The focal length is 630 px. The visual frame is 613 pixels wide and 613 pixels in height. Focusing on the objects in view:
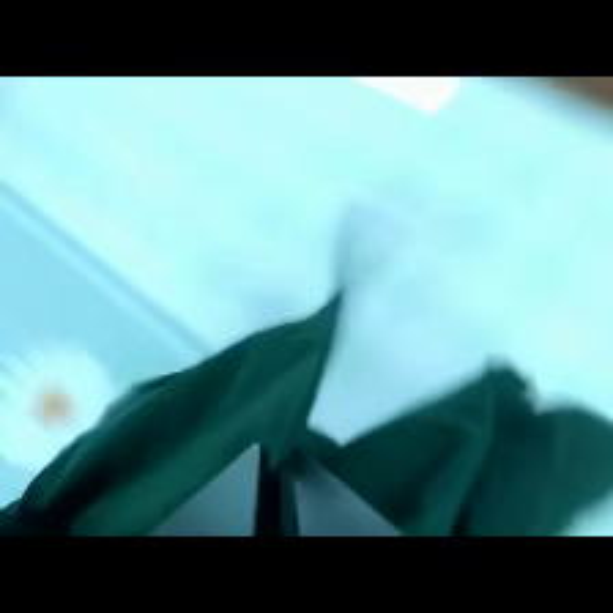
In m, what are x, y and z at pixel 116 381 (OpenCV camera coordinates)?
(-0.129, 0.036, 0.541)

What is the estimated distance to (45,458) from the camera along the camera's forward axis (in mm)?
538

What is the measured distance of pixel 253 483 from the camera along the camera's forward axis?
16.1 centimetres

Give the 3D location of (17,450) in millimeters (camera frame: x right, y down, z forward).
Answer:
(-216, 95, 546)

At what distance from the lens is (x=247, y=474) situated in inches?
6.58

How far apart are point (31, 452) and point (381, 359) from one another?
0.309 metres

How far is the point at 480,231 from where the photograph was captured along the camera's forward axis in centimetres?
50.6

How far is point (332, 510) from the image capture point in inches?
5.67

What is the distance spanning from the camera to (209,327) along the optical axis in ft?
1.751

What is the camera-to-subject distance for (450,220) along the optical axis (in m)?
0.513

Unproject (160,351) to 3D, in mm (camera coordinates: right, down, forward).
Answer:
(-91, 10, 539)

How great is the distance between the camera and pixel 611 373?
1.477 ft

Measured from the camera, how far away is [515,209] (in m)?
0.504
